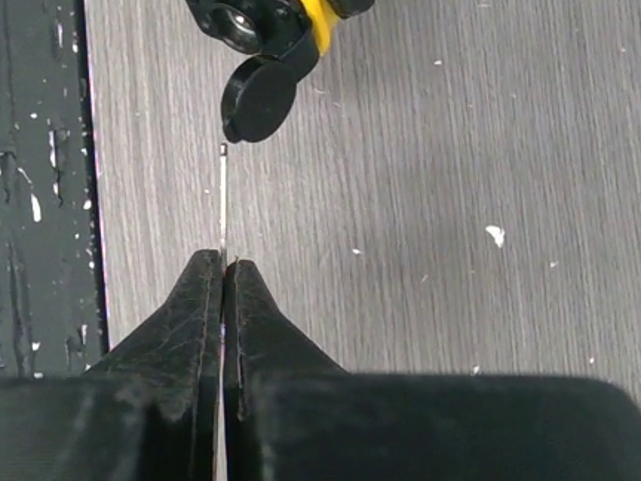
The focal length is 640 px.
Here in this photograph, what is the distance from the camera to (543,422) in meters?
0.035

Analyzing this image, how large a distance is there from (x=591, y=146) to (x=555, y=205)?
1.19 inches

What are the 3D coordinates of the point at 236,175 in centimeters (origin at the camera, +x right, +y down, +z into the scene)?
(-4.2, -3.2, 31.2)

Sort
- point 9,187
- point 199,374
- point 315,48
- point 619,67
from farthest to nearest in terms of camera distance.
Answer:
point 9,187
point 619,67
point 315,48
point 199,374

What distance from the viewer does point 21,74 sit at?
0.317 meters

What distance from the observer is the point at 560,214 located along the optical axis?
0.301 m

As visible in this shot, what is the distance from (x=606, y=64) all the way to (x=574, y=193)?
59 mm

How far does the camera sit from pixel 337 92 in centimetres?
30.6

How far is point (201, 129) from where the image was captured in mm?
313

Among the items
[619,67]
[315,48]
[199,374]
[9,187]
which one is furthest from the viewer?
[9,187]

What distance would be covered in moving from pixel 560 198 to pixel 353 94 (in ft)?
0.340

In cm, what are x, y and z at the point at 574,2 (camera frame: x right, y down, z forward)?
(11.3, -10.7, 29.5)

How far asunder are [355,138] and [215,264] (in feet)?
0.600

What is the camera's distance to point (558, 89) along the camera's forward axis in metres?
0.298

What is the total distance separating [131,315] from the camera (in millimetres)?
321

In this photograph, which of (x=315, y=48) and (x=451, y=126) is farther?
(x=451, y=126)

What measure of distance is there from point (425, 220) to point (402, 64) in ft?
0.241

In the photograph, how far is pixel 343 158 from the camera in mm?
308

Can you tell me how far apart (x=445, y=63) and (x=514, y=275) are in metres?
0.102

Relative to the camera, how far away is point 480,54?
0.984 feet

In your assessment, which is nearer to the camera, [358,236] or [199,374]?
[199,374]

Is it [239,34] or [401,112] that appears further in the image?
[401,112]

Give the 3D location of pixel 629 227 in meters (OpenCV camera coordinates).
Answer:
(0.134, -0.006, 0.299)
